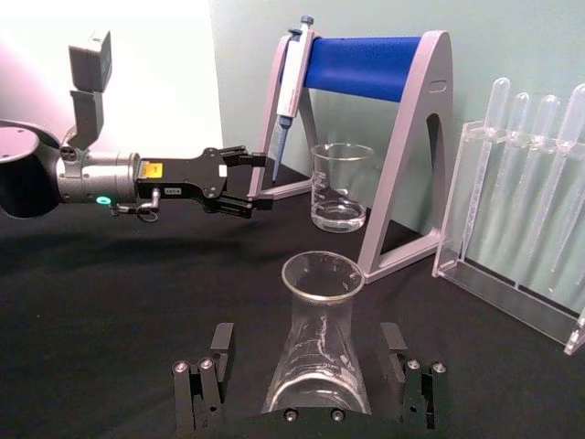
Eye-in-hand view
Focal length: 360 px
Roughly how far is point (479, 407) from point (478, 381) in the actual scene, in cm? about 2.6 centimetres
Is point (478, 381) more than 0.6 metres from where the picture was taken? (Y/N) N
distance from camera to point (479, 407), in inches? about 11.1 inches
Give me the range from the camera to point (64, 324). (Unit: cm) about 36.5 centimetres
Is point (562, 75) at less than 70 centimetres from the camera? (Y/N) Y
